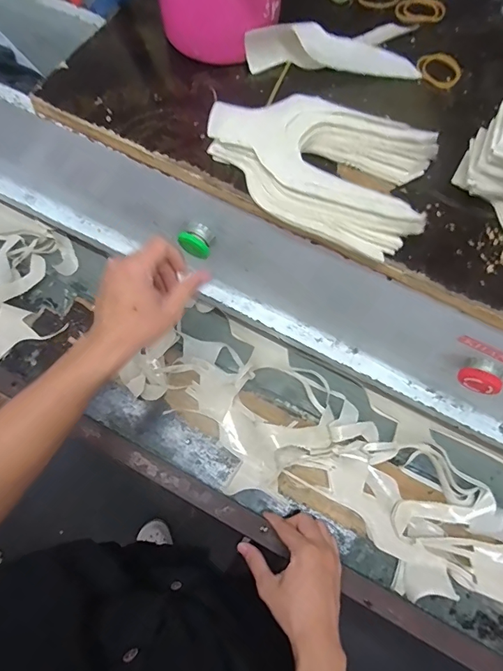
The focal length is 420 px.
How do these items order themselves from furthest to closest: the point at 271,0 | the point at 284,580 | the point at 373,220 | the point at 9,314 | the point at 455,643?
1. the point at 9,314
2. the point at 455,643
3. the point at 284,580
4. the point at 271,0
5. the point at 373,220

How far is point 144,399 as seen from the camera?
0.603 metres

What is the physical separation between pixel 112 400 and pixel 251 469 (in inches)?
8.62

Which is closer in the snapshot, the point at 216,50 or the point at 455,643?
the point at 216,50

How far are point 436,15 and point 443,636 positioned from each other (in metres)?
0.707

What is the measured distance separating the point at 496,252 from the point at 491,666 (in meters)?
0.478

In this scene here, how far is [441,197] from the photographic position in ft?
1.230

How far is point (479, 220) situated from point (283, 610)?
0.426 metres

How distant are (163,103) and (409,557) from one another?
1.922ft

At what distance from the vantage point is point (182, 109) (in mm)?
403

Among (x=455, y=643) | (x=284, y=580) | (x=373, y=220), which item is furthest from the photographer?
(x=455, y=643)

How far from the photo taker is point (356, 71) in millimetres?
420

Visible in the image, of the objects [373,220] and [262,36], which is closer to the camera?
[373,220]

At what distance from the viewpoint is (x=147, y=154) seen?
38.6 centimetres

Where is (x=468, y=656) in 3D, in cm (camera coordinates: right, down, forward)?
(25.3, 37.4, 49.5)

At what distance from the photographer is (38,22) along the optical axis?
1.740 feet

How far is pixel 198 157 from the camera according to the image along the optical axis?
0.384 meters

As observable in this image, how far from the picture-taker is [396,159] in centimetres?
37.3

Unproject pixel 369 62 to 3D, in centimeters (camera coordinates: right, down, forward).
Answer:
(11.6, -26.8, 41.7)

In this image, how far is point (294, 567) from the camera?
1.503 ft

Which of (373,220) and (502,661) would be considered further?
(502,661)

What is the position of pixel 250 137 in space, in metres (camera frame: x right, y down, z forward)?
(-0.001, -0.169, 0.364)

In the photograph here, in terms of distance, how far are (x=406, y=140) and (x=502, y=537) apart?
0.488 metres
